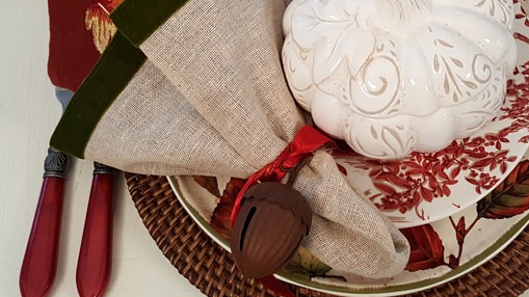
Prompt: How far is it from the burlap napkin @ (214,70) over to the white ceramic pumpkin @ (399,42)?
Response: 11.8 cm.

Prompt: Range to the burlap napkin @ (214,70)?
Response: 59.8 cm.

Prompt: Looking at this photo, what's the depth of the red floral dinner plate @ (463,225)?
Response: 65.3 cm.

